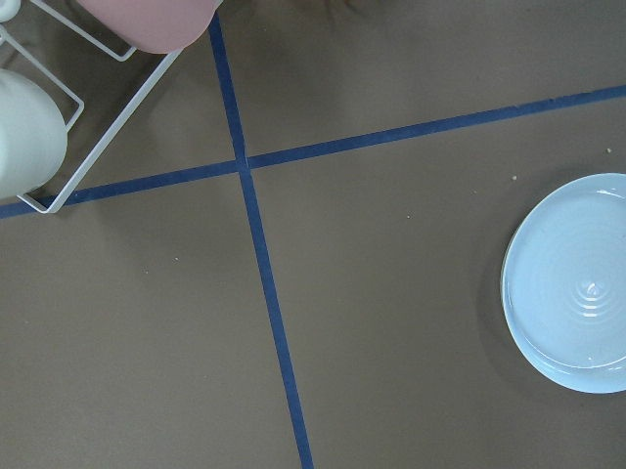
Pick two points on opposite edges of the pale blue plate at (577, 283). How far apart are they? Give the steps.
True span ~ 16.9 cm
Edge pixels: (562, 186), (562, 385)
Span in the image = 385 - 186 = 199 px
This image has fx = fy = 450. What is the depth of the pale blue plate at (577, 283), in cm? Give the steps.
Distance = focal length * true span / span in the image = 450 * 16.9 / 199 = 38.2 cm
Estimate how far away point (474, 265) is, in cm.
38.7
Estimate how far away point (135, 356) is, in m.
0.360
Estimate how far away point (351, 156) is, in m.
0.368
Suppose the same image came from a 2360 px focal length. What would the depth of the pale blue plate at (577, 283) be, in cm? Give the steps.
Distance = focal length * true span / span in the image = 2360 * 16.9 / 199 = 200.4 cm
